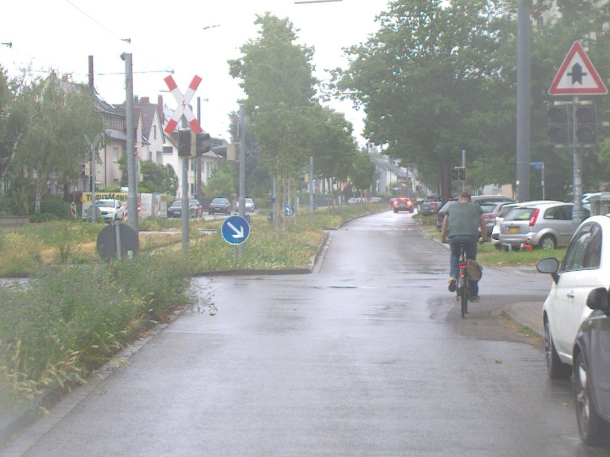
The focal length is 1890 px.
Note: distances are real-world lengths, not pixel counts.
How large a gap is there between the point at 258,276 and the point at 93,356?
22982 mm

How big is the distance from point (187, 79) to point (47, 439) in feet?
92.1

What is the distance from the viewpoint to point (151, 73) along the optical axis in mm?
39385

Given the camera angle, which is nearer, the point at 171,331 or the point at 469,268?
the point at 171,331

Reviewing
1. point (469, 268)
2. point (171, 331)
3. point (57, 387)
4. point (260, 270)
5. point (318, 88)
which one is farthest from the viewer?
point (318, 88)

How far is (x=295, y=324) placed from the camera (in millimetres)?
39296

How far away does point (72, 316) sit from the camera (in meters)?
14.1

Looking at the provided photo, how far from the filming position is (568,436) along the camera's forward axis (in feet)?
40.8

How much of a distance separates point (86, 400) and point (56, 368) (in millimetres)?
341

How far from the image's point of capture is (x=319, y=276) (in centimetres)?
3931

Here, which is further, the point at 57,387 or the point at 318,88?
the point at 318,88

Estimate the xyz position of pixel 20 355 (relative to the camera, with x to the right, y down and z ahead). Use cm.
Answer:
(-190, 84, 1265)

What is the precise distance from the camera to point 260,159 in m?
43.6

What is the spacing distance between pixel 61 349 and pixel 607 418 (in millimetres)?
4362

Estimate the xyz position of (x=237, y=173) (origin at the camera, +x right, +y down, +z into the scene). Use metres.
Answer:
(-1.38, -1.11, 38.66)

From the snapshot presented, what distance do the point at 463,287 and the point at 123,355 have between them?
9.38 metres

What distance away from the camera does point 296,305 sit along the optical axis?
39.3 metres

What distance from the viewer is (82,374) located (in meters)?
14.1

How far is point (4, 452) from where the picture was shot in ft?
36.4

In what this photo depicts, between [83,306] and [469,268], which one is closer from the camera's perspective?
[83,306]

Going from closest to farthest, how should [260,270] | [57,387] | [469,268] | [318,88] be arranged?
1. [57,387]
2. [469,268]
3. [260,270]
4. [318,88]

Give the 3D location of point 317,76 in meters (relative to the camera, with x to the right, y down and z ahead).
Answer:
(0.35, -4.14, 51.93)

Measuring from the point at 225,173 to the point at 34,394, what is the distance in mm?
26164
